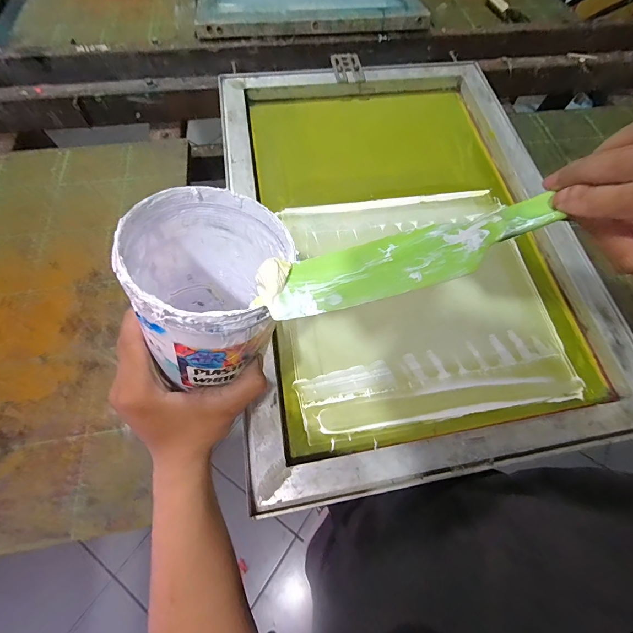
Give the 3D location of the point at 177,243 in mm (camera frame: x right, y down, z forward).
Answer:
(-96, -50, 241)

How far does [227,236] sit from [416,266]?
5.49 inches

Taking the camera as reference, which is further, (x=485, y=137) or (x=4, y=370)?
(x=485, y=137)

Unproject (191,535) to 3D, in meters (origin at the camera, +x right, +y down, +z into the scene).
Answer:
(-0.084, 0.151, 0.236)

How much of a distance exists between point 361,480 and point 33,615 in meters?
1.303

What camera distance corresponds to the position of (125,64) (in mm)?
676

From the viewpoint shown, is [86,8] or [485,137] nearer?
[485,137]

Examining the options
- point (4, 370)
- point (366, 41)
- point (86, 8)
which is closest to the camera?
point (4, 370)

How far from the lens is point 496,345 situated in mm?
410

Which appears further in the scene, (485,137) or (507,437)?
(485,137)

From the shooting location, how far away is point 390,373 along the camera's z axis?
39.4 centimetres

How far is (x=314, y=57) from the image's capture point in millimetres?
703

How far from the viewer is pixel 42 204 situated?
0.543 meters

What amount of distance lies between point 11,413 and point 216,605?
1.076ft

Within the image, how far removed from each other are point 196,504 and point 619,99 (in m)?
1.049

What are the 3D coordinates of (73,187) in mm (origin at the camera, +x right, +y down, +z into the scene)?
(-381, -204, 558)

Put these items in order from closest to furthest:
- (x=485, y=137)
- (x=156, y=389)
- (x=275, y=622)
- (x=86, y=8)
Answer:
1. (x=156, y=389)
2. (x=485, y=137)
3. (x=86, y=8)
4. (x=275, y=622)

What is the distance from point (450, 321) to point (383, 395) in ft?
0.433

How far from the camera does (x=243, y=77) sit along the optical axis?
584mm

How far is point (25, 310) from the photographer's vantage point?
45.2 cm

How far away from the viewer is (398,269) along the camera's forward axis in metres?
0.182

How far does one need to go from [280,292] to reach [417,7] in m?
0.824

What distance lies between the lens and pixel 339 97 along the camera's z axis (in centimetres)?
59.5
